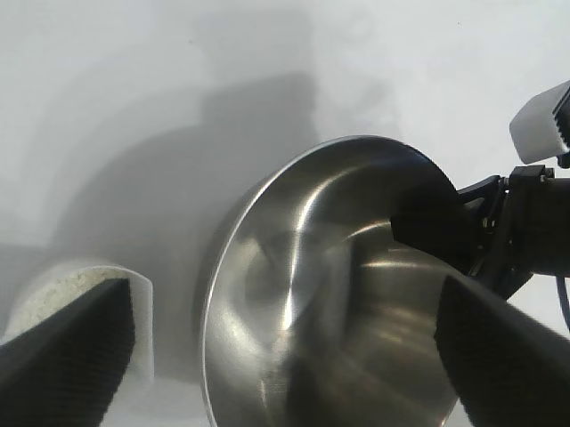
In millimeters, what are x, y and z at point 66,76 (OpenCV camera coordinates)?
(-136, -76, 282)

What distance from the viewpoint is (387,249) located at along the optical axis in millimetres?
339

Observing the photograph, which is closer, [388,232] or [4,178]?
[4,178]

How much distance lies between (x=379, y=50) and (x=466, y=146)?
13.2cm

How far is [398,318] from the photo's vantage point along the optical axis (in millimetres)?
328

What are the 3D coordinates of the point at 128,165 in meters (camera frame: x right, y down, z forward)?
(-0.106, -0.023, 0.303)

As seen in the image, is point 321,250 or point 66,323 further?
point 321,250

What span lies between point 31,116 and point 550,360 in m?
0.286

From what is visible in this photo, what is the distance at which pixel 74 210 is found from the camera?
28.5cm

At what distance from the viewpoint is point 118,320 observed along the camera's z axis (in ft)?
0.348

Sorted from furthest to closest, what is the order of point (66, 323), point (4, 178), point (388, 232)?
1. point (388, 232)
2. point (4, 178)
3. point (66, 323)

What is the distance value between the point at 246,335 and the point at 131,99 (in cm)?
17.9

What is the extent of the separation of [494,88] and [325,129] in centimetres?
21.3

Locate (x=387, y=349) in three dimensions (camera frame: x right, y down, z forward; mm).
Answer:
(68, 103, 323)

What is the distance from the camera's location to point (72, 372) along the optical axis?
0.086 metres

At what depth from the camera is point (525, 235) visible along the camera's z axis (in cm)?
27.4

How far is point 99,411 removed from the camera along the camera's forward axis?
98 millimetres

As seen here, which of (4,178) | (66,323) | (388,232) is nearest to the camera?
(66,323)

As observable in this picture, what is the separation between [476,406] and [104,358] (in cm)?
8.0

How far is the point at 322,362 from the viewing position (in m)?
0.331

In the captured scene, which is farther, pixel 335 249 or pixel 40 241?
pixel 335 249

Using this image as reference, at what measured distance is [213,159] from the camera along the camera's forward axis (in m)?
0.334

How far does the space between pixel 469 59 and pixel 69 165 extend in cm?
38.3
